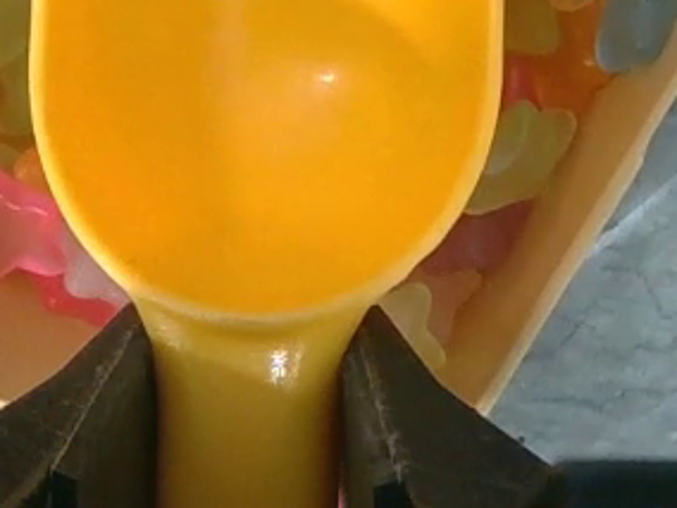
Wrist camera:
The range offset of the spot at (x=632, y=430) beyond the spot at (x=203, y=180) is 8 cm.
In this image, the depth of the spot at (x=539, y=165) is roughly 16 cm.
Given the spot at (x=339, y=41) and the spot at (x=473, y=323), the farther one from the lens is the spot at (x=473, y=323).
Comparing how far the spot at (x=489, y=208) and the spot at (x=134, y=347) are from the camera, the farther is the spot at (x=489, y=208).
The direct distance between the spot at (x=473, y=323) and the spot at (x=539, y=165) works out to 3 cm.
